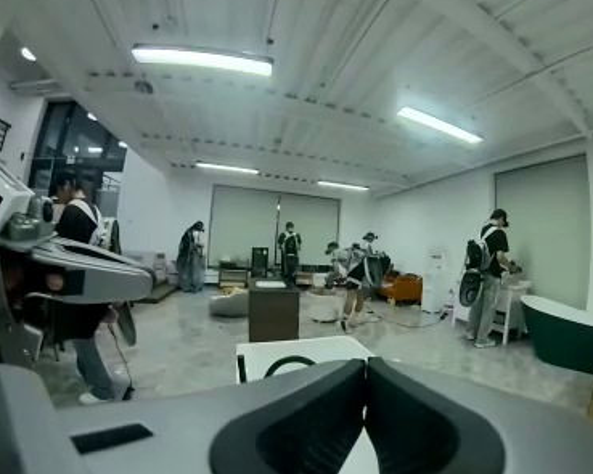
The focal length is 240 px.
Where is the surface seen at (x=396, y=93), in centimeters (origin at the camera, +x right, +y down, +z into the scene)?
(102.1, -162.2, 232.3)

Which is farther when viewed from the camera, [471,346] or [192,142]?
[192,142]

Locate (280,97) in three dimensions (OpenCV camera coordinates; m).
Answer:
(-0.265, -1.692, 2.821)

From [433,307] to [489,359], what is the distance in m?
1.99

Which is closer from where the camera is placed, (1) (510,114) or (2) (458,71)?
(2) (458,71)

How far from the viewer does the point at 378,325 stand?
3393mm

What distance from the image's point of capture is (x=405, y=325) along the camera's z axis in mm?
3292

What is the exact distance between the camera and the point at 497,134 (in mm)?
2439

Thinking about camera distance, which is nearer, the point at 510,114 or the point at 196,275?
the point at 510,114

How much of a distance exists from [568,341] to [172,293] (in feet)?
21.58

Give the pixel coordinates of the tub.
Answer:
[299,354]

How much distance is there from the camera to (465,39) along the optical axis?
1321mm

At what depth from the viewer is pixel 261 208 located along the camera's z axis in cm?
637.3

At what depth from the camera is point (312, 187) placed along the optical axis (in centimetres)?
620.3

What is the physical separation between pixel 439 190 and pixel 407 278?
6.431ft

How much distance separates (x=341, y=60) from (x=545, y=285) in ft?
12.12

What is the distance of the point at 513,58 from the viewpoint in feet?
3.67

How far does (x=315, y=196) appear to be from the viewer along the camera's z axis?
642.2 cm
